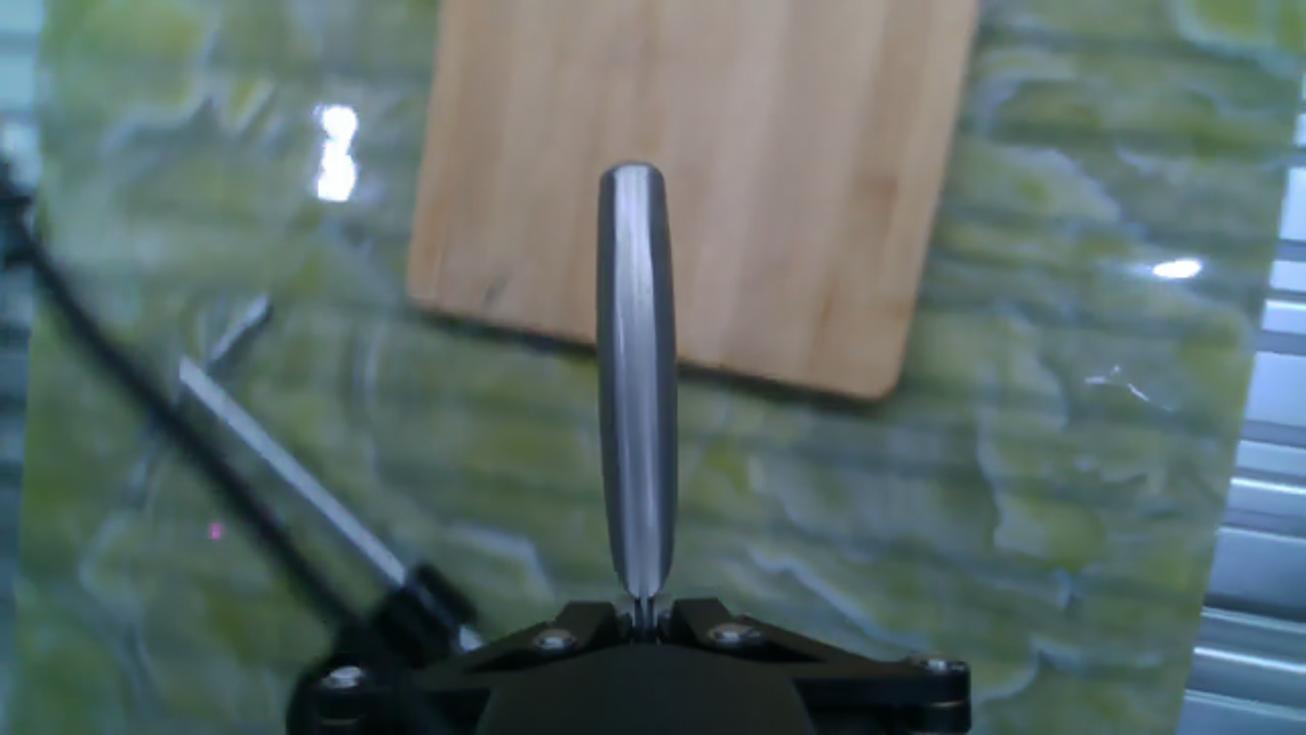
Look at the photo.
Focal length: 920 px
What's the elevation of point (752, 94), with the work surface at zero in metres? 0.016
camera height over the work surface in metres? 0.438
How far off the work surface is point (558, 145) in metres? 0.015
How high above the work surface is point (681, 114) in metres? 0.016
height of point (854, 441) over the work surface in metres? 0.000
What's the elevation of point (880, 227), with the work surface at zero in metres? 0.016
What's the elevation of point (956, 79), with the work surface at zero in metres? 0.016
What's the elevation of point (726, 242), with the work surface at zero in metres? 0.016
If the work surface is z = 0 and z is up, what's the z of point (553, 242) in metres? 0.015
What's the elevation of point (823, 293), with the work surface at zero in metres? 0.016
